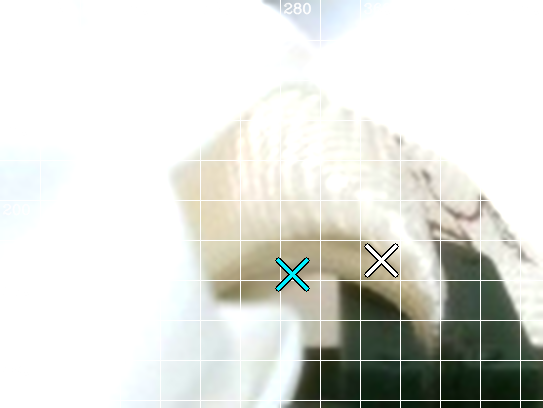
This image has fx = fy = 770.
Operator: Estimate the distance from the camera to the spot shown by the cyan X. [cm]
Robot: 11.0 cm.
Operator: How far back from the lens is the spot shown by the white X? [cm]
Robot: 9.4 cm.
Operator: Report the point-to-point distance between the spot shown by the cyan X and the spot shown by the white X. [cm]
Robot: 2.0 cm.
